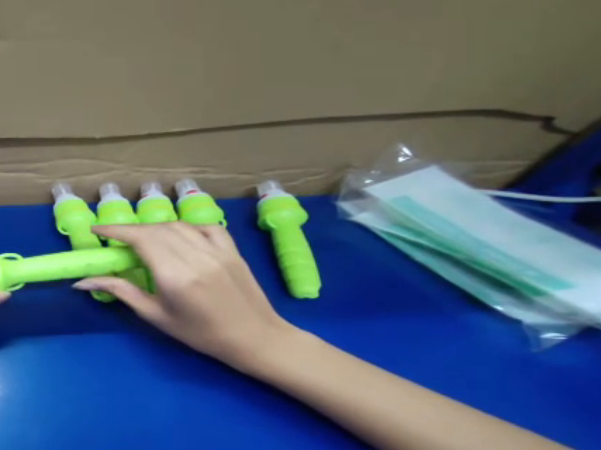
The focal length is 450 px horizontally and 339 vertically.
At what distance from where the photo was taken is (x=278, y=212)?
1.627ft

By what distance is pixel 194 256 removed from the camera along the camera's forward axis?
0.967ft

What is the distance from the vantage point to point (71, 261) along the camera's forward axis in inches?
11.08

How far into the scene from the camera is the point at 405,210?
571mm

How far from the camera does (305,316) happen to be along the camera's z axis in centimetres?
46.7

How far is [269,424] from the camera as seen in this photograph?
0.296 metres

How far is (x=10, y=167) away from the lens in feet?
1.310
